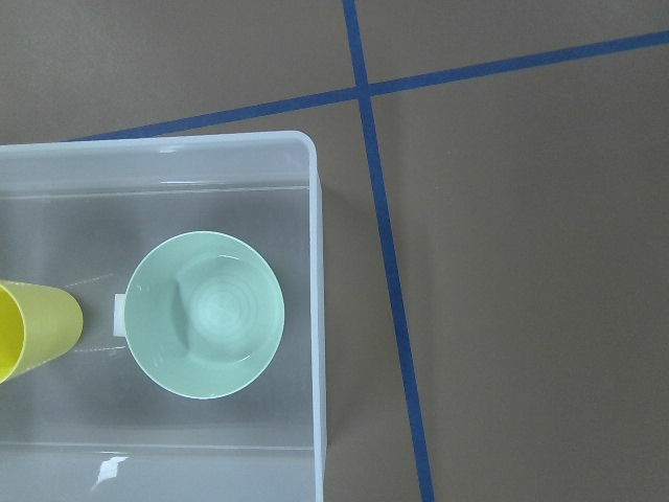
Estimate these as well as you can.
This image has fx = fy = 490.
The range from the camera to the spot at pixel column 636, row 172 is 369 millimeters.
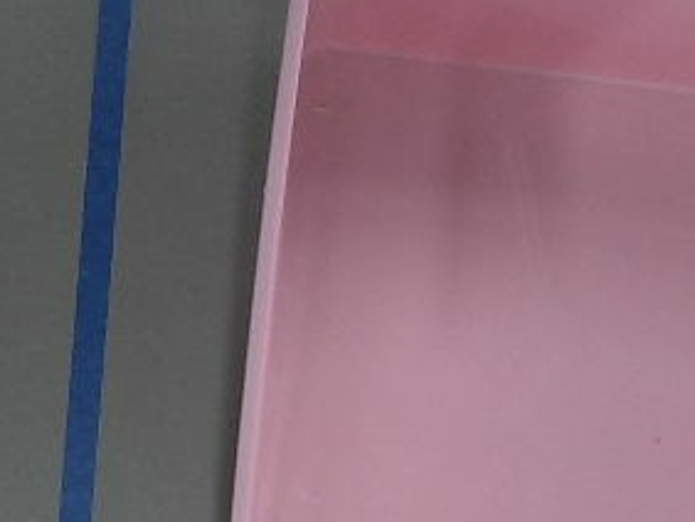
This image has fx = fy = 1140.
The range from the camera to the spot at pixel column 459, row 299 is 361 millimeters.
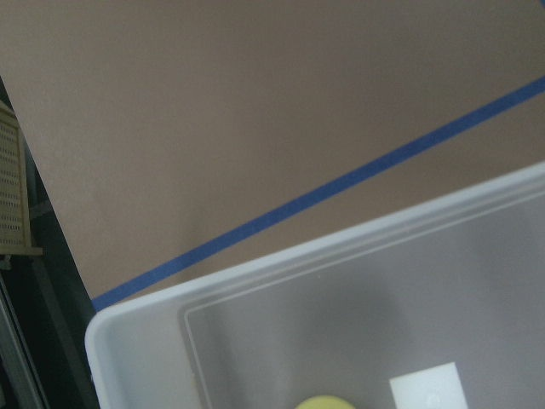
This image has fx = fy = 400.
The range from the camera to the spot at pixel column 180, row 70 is 307 millimeters.
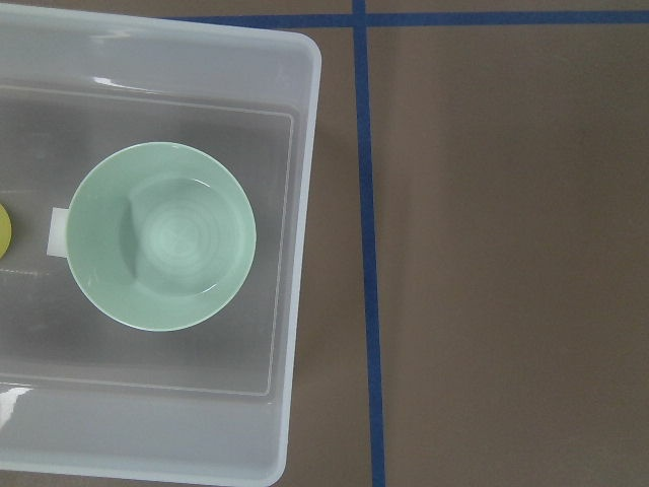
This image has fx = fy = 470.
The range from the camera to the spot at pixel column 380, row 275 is 352 millimeters.
